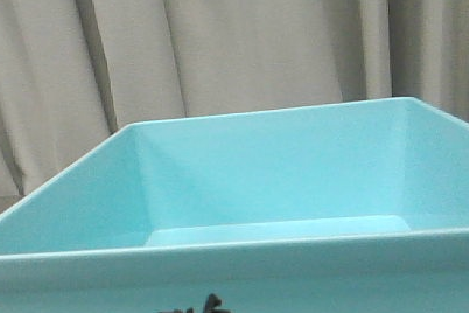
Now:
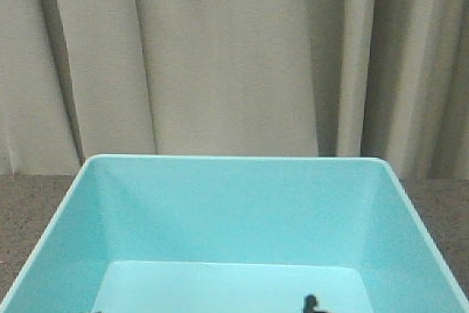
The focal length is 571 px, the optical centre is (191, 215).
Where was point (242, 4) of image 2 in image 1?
[263, 4]
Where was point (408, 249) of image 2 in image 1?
[443, 146]
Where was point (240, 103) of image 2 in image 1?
[270, 99]
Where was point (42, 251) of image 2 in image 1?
[86, 162]
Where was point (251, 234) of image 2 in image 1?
[288, 189]
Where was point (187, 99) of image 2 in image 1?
[219, 103]
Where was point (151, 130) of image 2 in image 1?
hidden
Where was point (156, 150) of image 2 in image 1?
hidden
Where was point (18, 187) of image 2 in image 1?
hidden
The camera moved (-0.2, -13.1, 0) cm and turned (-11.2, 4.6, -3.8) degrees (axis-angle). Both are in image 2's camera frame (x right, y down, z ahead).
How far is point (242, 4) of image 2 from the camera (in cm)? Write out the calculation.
Same point in image 1: (263, 4)
Lens distortion: small
Corrected for the turn = (263, 4) rotated by (11.2, -4.6, 3.8) degrees = (240, -128)
Disparity in y = -128 - 4 = -132 px
Pixels from centre = -128 - 215 = -343 px
Depth = (focal length · move down - pixels from centre · move ahead) / disparity = (571 · (-13.1) - (-343) · 0) / (-132) = (-7480.1 - 0) / (-132) = -7480.1 / (-132) = 56.7 cm
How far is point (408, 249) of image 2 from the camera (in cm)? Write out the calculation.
Same point in image 1: (443, 146)
Lens distortion: small
Corrected for the turn = (443, 146) rotated by (11.2, -4.6, 3.8) degrees = (407, 49)
Disparity in y = 49 - 249 = -200 px
Pixels from centre = 49 - 215 = -166 px
Depth = (focal length · move down - pixels from centre · move ahead) / disparity = (571 · (-13.1) - (-166) · 0) / (-200) = (-7480.1 - 0) / (-200) = -7480.1 / (-200) = 37.4 cm
